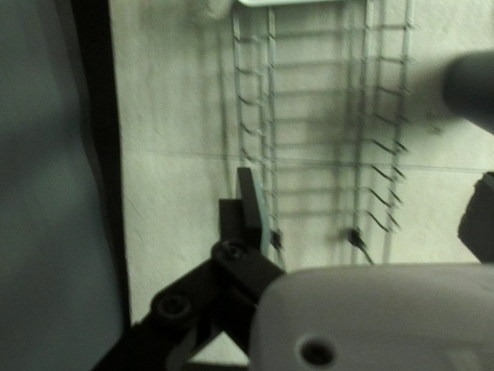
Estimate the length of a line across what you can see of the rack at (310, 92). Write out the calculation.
Real size: about 17.2 cm
Edge pixels: (238, 131), (402, 131)
Size in the image = 402 - 238 = 164 px
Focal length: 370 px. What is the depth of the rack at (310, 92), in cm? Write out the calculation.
Depth = focal length * real size / size in the image = 370 * 17.2 / 164 = 38.8 cm
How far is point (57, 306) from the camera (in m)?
0.350
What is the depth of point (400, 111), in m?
0.380
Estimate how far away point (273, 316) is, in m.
0.073
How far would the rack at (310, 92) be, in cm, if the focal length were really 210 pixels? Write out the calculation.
Depth = focal length * real size / size in the image = 210 * 17.2 / 164 = 22.0 cm
